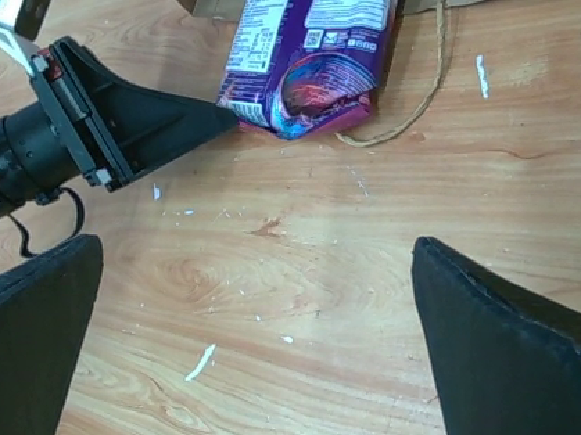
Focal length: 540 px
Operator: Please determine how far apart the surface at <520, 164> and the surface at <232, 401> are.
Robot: 22 centimeters.
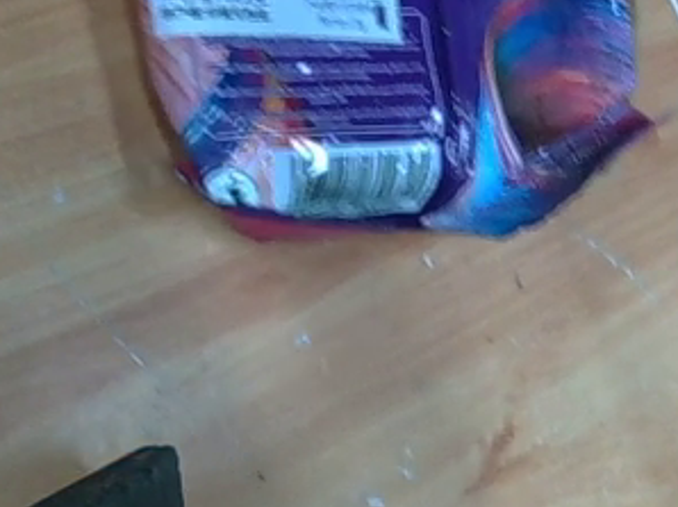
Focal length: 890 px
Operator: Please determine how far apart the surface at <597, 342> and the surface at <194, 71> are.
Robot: 13 centimeters.
